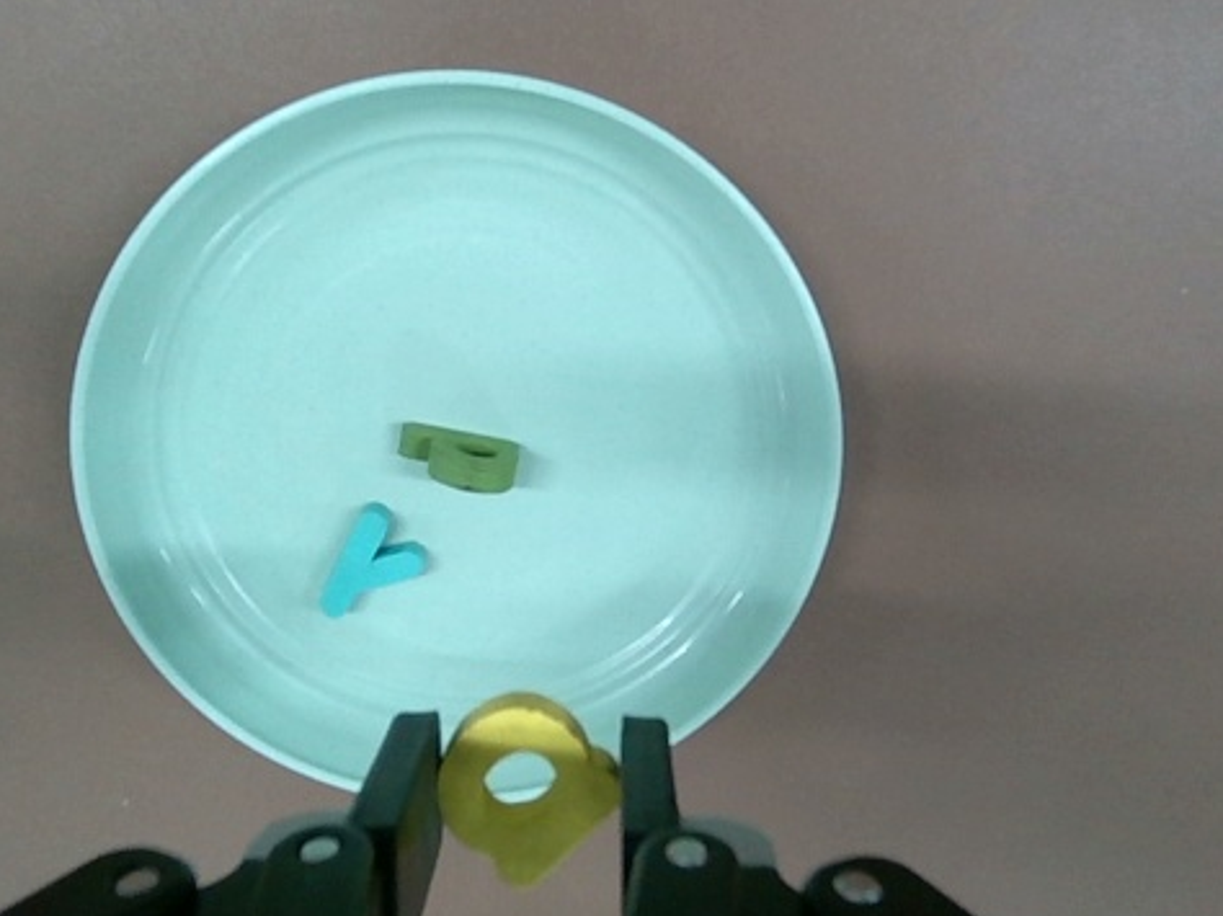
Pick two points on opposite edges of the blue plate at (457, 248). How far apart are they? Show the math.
True size ~ 19.5 cm
Edge pixels: (73, 475), (831, 362)
Size in the image = sqrt((831 - 73)**2 + (475 - 362)**2) = 766 px
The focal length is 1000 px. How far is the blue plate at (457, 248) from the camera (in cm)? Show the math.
Depth = focal length * true size / size in the image = 1000 * 19.5 / 766 = 25.5 cm
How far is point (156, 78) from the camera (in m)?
0.255
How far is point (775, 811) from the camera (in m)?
0.319
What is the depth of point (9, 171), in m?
0.259
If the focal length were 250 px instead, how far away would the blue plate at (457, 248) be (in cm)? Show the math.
Depth = focal length * true size / size in the image = 250 * 19.5 / 766 = 6.4 cm
